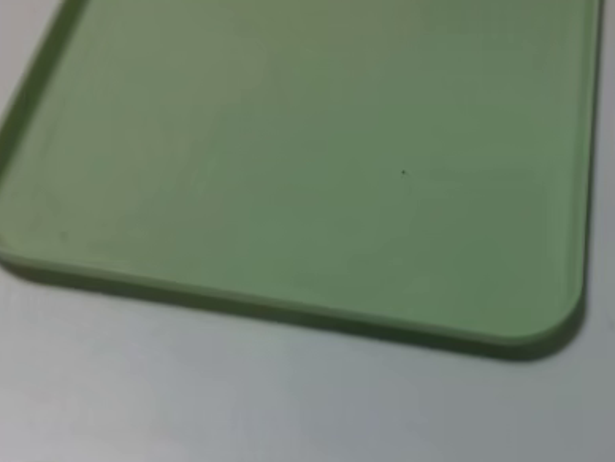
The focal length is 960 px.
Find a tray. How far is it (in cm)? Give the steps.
Location: (305, 110)
Edge pixels: (15, 96), (594, 132)
Size in the image = √((594 − 15)² + (132 − 96)²) = 580 px
True size ≈ 27.2 cm
Distance = focal length × true size ÷ size in the image = 960 × 27.2 ÷ 580 = 45.0 cm
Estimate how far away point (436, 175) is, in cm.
44.9
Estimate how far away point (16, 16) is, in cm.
48.1
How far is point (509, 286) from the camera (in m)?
0.42
